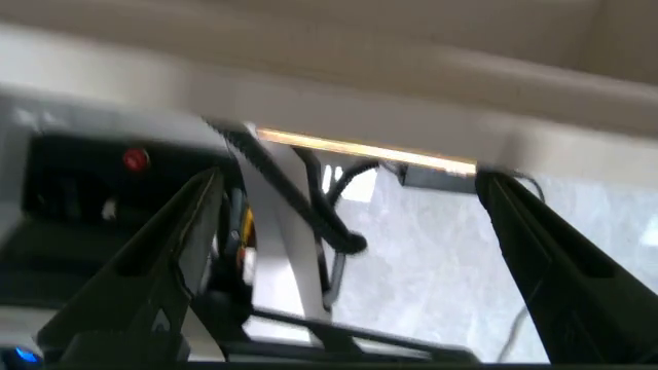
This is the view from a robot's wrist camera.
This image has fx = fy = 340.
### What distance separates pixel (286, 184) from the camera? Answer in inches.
16.8 inches

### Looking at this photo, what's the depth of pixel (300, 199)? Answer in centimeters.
43.8 centimeters

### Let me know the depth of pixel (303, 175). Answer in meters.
0.440 meters

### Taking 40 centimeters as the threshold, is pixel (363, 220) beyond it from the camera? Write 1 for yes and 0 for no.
1

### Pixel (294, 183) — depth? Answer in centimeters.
43.4 centimeters

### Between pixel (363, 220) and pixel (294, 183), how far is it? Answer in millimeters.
362 millimeters

